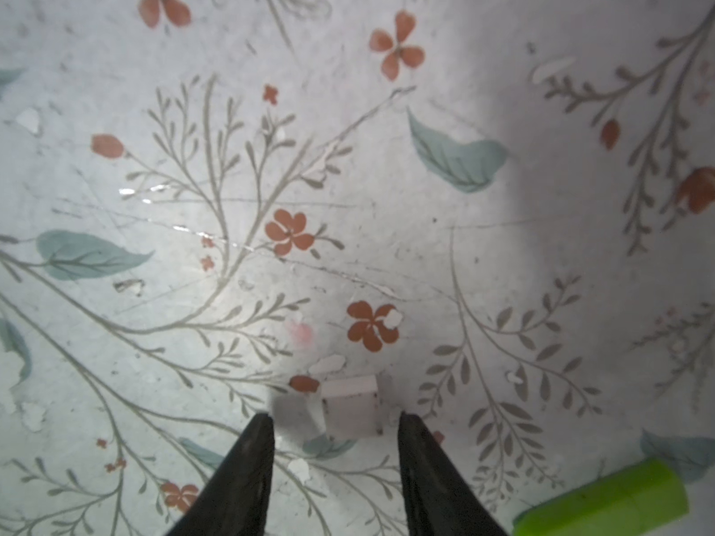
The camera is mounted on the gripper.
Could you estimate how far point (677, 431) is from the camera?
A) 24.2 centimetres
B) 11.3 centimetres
B) 11.3 centimetres
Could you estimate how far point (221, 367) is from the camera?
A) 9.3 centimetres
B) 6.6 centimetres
A) 9.3 centimetres
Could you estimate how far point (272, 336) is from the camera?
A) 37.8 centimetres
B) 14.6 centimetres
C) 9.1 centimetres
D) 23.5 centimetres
C) 9.1 centimetres
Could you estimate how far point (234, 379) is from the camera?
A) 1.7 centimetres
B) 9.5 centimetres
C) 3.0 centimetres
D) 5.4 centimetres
B) 9.5 centimetres
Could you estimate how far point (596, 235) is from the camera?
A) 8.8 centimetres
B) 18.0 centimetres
A) 8.8 centimetres
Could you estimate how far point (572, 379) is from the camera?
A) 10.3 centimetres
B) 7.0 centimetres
A) 10.3 centimetres
